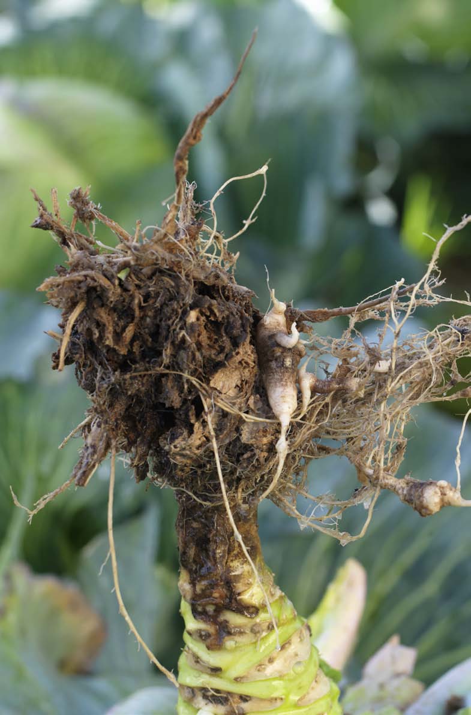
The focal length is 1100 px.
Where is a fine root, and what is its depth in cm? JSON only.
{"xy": [233, 522], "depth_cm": 28.4}
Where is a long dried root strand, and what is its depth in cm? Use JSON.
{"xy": [116, 577], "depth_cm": 27.5}
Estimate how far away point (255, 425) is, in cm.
27.9
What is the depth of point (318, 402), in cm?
29.1
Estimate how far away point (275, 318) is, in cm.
28.2
